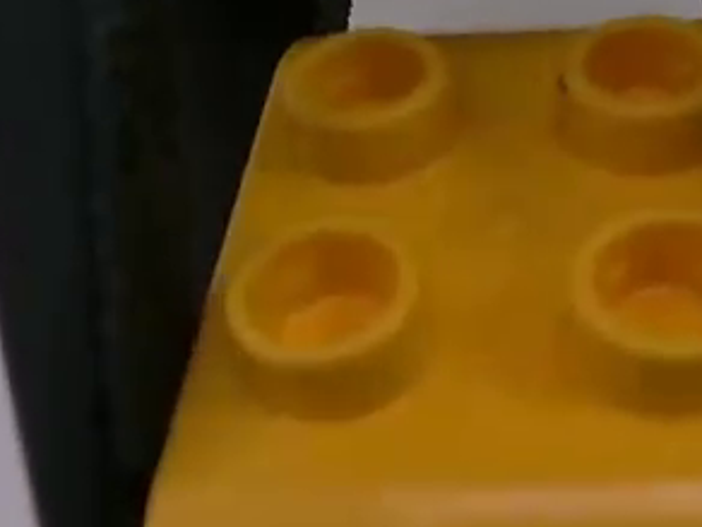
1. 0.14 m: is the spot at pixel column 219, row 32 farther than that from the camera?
No.
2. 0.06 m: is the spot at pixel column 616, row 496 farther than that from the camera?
No.
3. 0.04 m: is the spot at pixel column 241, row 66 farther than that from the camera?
Yes.
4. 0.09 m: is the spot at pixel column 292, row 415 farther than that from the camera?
No.
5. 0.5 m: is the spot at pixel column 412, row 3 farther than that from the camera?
No.
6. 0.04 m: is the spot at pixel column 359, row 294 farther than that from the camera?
Yes.
